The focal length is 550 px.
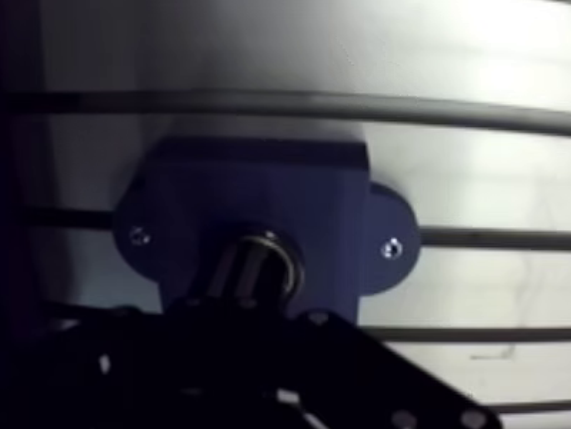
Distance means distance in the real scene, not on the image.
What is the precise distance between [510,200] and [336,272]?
0.07m

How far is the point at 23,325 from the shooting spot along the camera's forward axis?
22.2 cm

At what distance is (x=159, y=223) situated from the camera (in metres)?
0.19

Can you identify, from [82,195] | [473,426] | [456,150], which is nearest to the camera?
[473,426]

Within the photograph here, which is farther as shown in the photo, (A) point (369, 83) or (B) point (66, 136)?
(B) point (66, 136)

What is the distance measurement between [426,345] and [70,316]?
16.7 cm

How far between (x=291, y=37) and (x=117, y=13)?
0.06m

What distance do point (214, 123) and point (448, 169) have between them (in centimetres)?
8.7

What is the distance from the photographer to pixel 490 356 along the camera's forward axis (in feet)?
0.77

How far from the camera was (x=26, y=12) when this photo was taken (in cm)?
18.0

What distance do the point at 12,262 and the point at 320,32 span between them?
0.517ft

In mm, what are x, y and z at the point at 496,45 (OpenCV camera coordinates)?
(71, -58, 171)

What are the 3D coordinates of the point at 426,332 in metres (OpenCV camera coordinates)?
(0.062, 0.053, 0.235)

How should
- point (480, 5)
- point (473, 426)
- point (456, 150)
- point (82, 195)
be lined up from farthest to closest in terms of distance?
point (82, 195)
point (456, 150)
point (480, 5)
point (473, 426)

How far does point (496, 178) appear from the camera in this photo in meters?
0.19

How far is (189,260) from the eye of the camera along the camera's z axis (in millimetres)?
192

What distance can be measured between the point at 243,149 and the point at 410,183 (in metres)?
0.06

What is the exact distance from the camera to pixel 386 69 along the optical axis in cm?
17.9

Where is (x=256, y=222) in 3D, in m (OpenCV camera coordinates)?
(-0.010, 0.003, 0.183)

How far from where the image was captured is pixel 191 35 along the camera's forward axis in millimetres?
180

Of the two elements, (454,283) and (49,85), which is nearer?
(49,85)

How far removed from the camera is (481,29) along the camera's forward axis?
0.555 ft

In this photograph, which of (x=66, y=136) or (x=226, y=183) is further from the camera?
(x=66, y=136)
